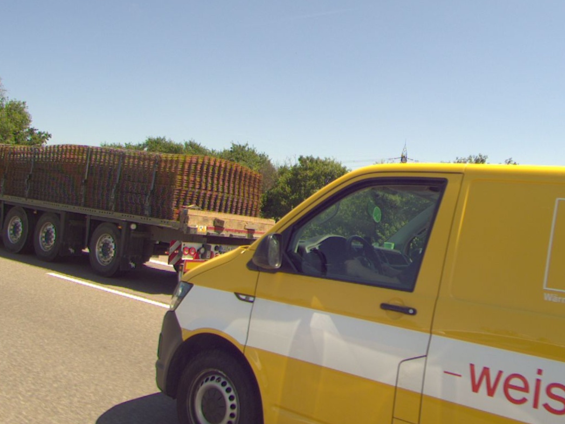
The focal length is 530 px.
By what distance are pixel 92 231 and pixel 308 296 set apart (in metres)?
8.90

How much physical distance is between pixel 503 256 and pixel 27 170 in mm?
11596

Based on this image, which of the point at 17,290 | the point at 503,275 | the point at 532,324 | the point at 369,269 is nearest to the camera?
the point at 532,324

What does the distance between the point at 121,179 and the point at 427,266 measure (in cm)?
917

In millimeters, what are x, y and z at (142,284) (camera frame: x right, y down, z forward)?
(-2503, 1285, 10073)

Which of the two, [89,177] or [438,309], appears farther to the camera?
[89,177]

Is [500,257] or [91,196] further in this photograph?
[91,196]

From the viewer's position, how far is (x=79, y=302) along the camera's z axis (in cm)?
796

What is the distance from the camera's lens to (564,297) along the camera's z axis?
90.9 inches

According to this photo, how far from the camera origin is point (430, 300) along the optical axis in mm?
2479

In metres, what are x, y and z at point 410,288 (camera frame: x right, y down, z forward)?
(0.59, 0.34, 2.38)

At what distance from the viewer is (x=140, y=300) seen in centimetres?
881

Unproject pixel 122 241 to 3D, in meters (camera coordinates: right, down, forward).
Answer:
(-2.98, 0.55, 10.52)

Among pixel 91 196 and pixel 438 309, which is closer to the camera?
pixel 438 309

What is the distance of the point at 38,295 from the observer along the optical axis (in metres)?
8.13

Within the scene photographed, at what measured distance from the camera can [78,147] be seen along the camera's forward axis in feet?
38.0

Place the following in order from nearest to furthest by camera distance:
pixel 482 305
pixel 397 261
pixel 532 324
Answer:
1. pixel 532 324
2. pixel 482 305
3. pixel 397 261

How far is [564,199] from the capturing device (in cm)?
234

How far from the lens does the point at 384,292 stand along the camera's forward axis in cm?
268

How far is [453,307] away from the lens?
242 centimetres

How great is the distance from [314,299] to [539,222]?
6.00 feet

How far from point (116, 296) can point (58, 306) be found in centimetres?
128

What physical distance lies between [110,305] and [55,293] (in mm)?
1058
